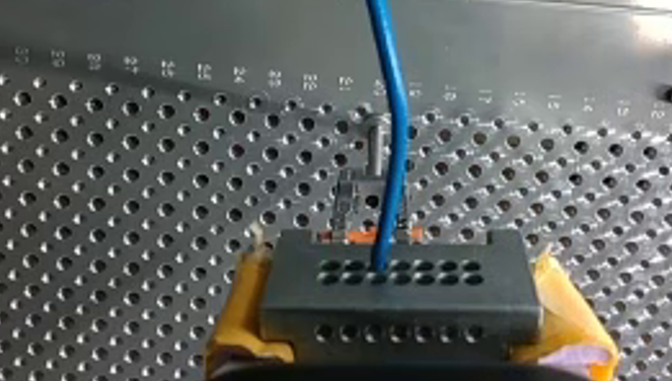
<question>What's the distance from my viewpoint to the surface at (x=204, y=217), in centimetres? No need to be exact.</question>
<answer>47 cm</answer>
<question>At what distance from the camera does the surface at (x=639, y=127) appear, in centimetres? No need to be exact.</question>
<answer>44 cm</answer>
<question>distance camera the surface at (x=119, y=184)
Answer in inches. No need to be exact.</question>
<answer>18 in</answer>
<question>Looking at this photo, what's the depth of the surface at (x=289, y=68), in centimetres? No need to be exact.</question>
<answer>44 cm</answer>
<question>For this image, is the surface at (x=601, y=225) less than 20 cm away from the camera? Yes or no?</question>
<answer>No</answer>
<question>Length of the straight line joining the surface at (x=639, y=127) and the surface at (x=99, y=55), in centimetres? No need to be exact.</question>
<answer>31 cm</answer>
